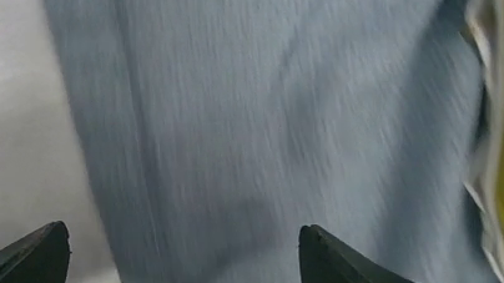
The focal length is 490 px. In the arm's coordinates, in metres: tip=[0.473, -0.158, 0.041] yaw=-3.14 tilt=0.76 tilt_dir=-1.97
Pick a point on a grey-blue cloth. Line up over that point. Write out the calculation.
Grey-blue cloth: pixel (272, 72)
Going straight down, the gripper lands at: (167, 213)
Offset right in the picture ≈ 0.039 m
Offset up in the picture ≈ 0.049 m
Picture right, in the arm's axes = (cos(yaw), sin(yaw)) = (cos(-3.14), sin(-3.14)) = (-1.000, -0.002)
Picture up, in the arm's axes = (-sin(yaw), cos(yaw)) = (0.002, -1.000)
Move = offset right × picture right + offset up × picture up = 0.039 × (-1.000, -0.002) + 0.049 × (0.002, -1.000) = (-0.039, -0.049) m
Goal = tip + move = (0.473, -0.158) + (-0.039, -0.049) = (0.434, -0.207) m
Distance to move = √((-0.039)² + (-0.049)²) = 0.063 m
Lined up before the move (within 0.02 m)? 0.063 ≥ 0.02, so no
